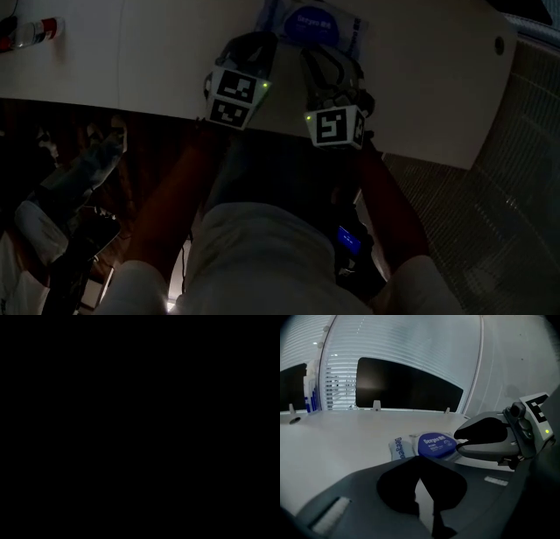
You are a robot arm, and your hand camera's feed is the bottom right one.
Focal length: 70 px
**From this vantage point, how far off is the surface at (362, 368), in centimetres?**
21.1

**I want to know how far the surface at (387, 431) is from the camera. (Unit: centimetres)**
23.1

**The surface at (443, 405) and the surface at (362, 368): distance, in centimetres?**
57.0

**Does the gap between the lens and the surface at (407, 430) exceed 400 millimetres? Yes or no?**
no

